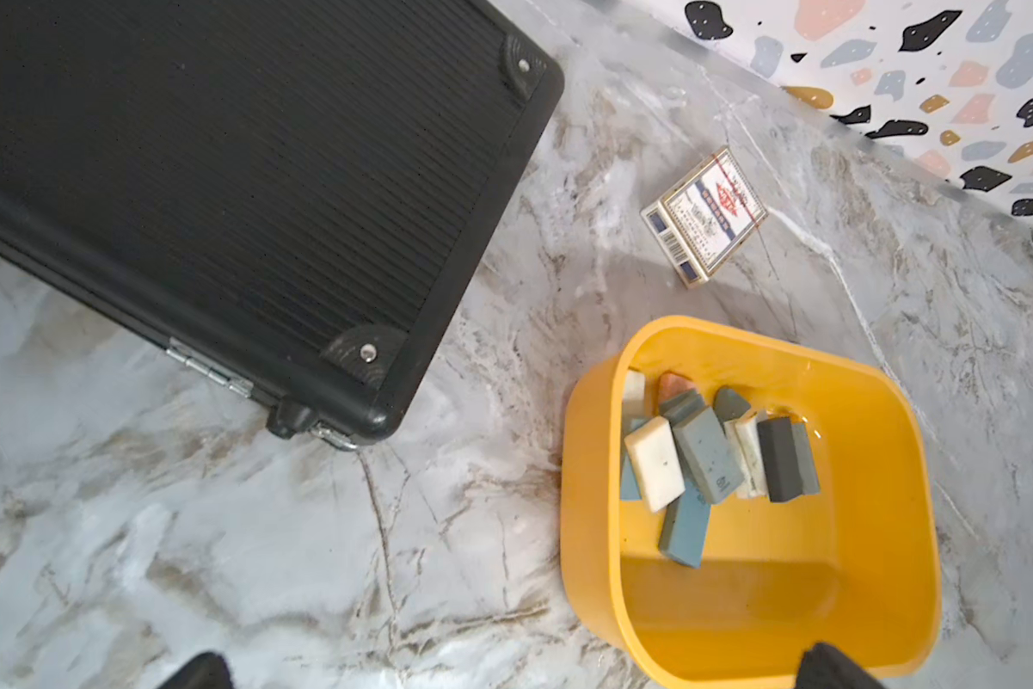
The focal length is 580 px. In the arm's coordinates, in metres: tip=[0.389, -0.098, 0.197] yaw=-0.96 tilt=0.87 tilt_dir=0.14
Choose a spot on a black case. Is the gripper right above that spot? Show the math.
Black case: at (109, 29)
Going straight down, the gripper lands at: (317, 584)
Gap right in the image ≈ -0.097 m
Gap up in the image ≈ 0.179 m
Image right, in the arm's axes = (cos(yaw), sin(yaw)) = (cos(-0.96), sin(-0.96)) = (0.574, -0.819)
Image up, in the arm's axes = (-sin(yaw), cos(yaw)) = (0.819, 0.574)
Move = gap right × image right + gap up × image up = -0.097 × (0.574, -0.819) + 0.179 × (0.819, 0.574) = (0.091, 0.182) m
Goal = tip + move = (0.389, -0.098) + (0.091, 0.182) = (0.480, 0.084) m
Distance to move = √(0.091² + 0.182²) = 0.203 m
Lined up (within 0.02 m)? 0.203 ≥ 0.02, so no
